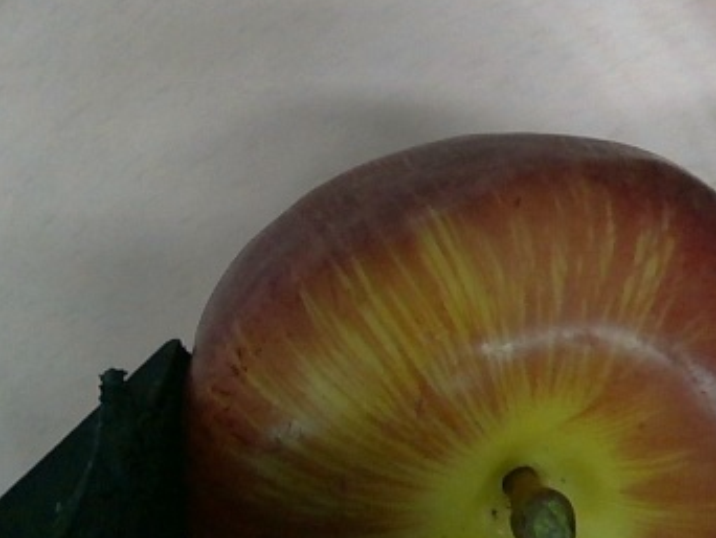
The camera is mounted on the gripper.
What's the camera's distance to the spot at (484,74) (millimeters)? 174 millimeters.
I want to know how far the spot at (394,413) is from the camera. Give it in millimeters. 78 millimeters.
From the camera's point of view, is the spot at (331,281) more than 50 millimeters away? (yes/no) Yes.
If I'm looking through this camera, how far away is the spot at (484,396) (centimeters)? 7.8 centimeters.
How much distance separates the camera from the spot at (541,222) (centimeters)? 8.0 centimeters.
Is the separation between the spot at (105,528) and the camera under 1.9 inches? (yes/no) No.
